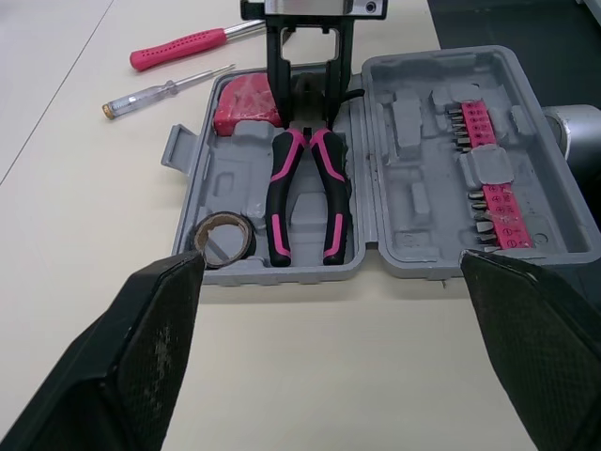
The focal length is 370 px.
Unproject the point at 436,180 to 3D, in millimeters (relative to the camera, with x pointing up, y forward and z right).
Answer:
(30, 250, 90)

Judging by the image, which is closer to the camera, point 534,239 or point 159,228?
point 534,239

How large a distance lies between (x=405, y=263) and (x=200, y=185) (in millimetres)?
150

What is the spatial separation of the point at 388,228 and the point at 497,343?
0.446ft

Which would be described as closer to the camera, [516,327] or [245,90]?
[516,327]

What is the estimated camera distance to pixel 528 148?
25.0cm

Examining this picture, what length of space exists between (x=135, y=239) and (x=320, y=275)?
14.6 centimetres

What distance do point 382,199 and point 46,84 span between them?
39.3 cm

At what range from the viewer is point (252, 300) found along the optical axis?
230mm

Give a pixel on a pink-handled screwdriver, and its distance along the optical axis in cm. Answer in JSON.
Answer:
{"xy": [179, 49], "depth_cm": 37.5}

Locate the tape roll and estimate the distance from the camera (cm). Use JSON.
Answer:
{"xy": [246, 230], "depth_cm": 23.8}

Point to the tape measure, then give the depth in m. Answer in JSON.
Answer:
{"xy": [246, 102], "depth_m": 0.296}

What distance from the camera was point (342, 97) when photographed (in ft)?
0.85

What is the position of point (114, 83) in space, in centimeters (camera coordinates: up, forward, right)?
(14.8, 37.8, -19.8)

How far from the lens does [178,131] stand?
0.27 metres

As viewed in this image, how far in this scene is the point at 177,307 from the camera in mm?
78

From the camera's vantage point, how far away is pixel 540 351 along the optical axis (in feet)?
0.22

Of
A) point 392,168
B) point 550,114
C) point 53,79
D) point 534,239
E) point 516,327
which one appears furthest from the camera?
point 53,79

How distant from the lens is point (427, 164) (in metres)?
0.26

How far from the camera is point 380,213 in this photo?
8.80 inches
